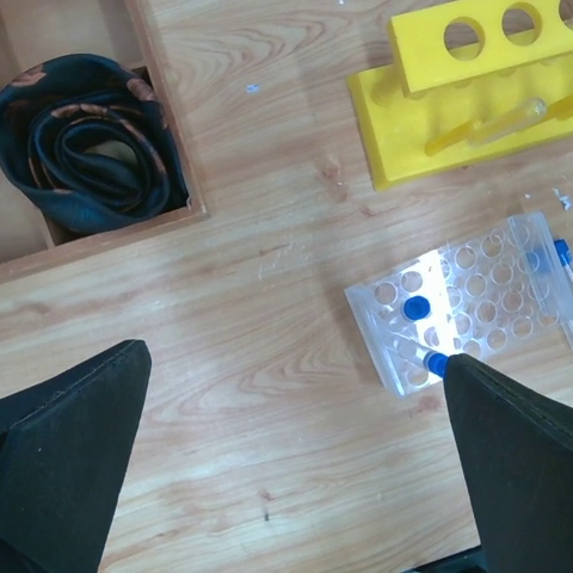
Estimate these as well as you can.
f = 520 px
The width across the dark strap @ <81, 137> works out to 8 cm.
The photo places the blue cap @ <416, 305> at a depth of 27 cm.
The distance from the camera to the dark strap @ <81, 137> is 28 cm.
